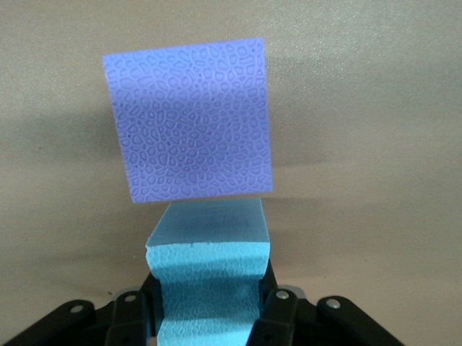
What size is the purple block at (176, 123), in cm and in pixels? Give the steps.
Real span: about 6.0 cm
Edge pixels: (117, 130), (267, 114)
Span in the image = sqrt((267 - 117)^2 + (130 - 114)^2) = 151 px
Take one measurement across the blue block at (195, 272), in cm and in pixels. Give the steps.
Real span: about 5.4 cm
Edge pixels: (151, 272), (264, 272)
Span in the image = 264 - 151 = 113 px
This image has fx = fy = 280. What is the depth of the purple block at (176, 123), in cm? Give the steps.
Depth = focal length * real span / span in the image = 280 * 6.0 / 151 = 11.1 cm
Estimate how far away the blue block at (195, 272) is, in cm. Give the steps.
Depth = focal length * real span / span in the image = 280 * 5.4 / 113 = 13.4 cm
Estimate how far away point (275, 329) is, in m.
0.089
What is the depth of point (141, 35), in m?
0.156
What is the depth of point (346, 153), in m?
0.174
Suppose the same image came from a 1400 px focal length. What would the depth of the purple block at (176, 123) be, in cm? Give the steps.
Depth = focal length * real span / span in the image = 1400 * 6.0 / 151 = 55.6 cm
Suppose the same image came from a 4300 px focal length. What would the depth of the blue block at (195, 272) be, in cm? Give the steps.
Depth = focal length * real span / span in the image = 4300 * 5.4 / 113 = 205.5 cm
